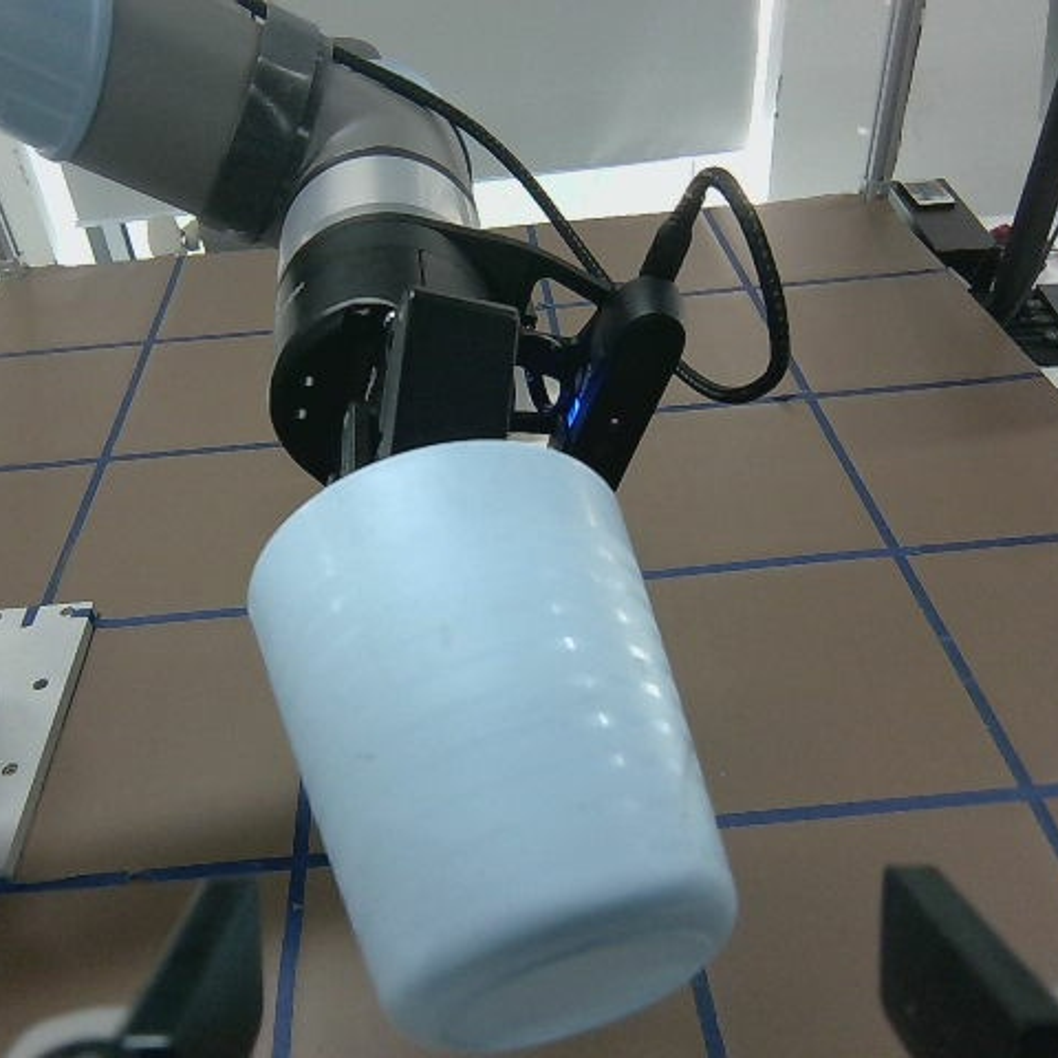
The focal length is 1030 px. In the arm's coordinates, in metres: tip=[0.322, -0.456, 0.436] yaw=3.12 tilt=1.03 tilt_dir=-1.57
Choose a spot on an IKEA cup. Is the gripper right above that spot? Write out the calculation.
IKEA cup: at (488, 748)
Going straight down, the gripper lands at: (564, 898)
Offset right in the picture ≈ -0.011 m
Offset up in the picture ≈ 0.023 m
Picture right, in the arm's axes = (cos(yaw), sin(yaw)) = (cos(3.12), sin(3.12)) = (-1.000, 0.022)
Picture up, in the arm's axes = (-sin(yaw), cos(yaw)) = (-0.022, -1.000)
Move = offset right * picture right + offset up * picture up = -0.011 * (-1.000, 0.022) + 0.023 * (-0.022, -1.000) = (0.010, -0.023) m
Target = tip + move = (0.322, -0.456) + (0.010, -0.023) = (0.332, -0.479) m
Distance to move = sqrt(0.010^2 + (-0.023)^2) = 0.025 m
Lined up (within 0.02 m)? 0.025 >= 0.02, so no
